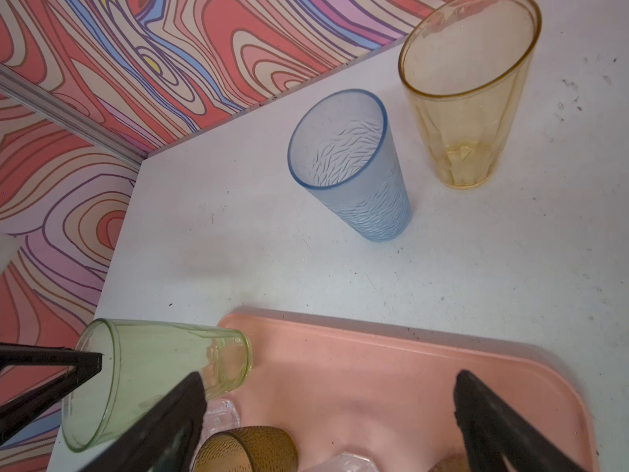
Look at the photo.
Say how far the tool tip is from the pink tray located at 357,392. 0.195 m
Please state the horizontal and vertical adjustment that aligns the gripper's axis with the amber tumbler located at 480,35. 0.117 m to the right; 0.123 m up
Along the gripper's pointing direction, would the amber tumbler located at 480,35 lie beyond a 0.3 m advance? Answer yes or no. no
